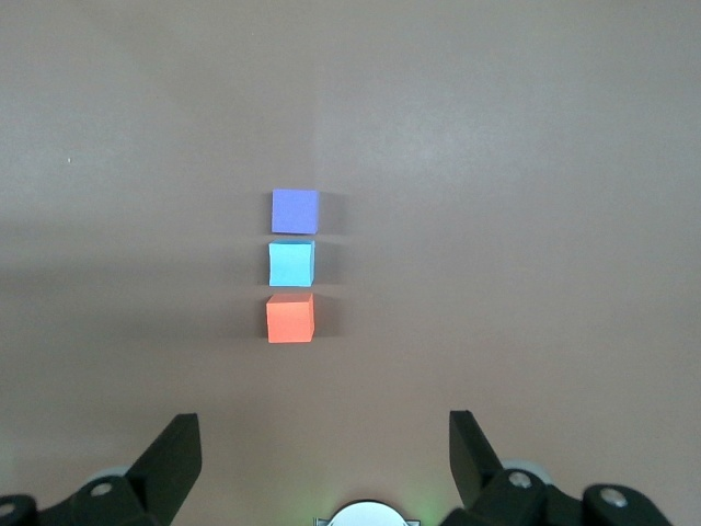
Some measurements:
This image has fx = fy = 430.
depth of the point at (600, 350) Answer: 68.5 centimeters
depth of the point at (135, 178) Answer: 64.3 centimeters
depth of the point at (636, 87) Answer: 61.5 centimeters
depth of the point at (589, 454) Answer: 71.8 centimeters
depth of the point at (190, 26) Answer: 60.5 centimeters
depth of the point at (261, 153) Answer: 63.6 centimeters
